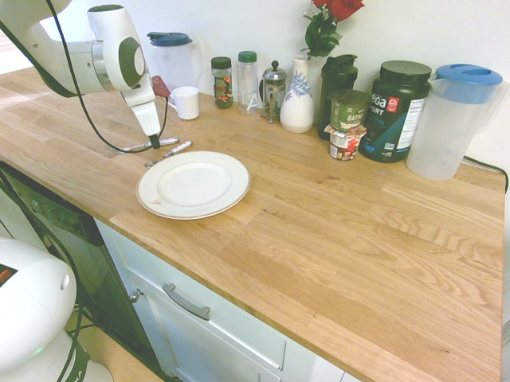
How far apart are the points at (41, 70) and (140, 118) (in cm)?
19.8
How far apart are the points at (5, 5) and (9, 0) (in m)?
0.019
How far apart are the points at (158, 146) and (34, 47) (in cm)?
37.3
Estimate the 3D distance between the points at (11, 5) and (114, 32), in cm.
20.4
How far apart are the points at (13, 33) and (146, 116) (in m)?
0.274
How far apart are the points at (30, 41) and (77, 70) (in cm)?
8.8
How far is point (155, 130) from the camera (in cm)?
73.4
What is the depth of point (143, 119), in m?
0.705
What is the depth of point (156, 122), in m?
0.721
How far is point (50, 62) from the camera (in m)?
0.546
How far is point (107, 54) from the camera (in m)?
0.566
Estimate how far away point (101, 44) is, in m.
0.570
